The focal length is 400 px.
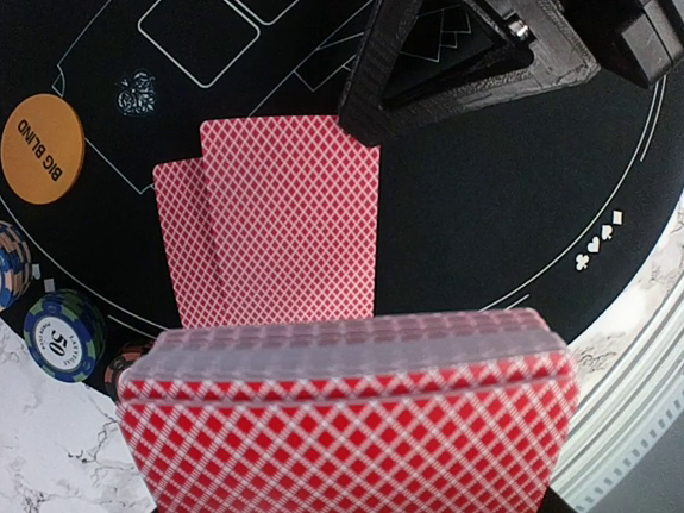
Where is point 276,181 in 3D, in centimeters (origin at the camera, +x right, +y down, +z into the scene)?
(-2.4, -2.7, 14.2)

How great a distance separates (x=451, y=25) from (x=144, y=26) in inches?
5.10

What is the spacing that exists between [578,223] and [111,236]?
220mm

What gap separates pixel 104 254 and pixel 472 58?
16.9cm

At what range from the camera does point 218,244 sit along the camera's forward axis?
0.151 m

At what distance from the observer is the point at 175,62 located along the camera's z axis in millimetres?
141

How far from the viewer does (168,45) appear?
13.9cm

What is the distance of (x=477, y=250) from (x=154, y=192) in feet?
0.470

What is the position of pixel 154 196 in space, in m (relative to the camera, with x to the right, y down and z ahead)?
(-0.079, -0.025, 0.154)

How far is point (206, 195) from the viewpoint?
156 mm

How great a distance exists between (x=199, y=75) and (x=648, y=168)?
9.05 inches

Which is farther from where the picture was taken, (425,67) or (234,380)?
(425,67)

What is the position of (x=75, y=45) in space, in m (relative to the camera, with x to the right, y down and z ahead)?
(-0.117, -0.091, 0.132)

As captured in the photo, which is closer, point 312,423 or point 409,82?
point 312,423

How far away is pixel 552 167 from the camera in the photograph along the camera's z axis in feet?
0.551

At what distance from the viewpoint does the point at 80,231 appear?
0.504ft

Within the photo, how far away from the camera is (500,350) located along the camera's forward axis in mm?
49

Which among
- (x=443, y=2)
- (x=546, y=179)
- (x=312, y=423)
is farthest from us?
(x=546, y=179)

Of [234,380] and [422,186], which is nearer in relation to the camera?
[234,380]

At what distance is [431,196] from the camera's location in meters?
0.166

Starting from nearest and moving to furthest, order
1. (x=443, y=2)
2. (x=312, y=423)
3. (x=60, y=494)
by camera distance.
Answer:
(x=312, y=423), (x=443, y=2), (x=60, y=494)

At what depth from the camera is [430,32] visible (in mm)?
148

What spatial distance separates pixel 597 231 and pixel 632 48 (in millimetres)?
137
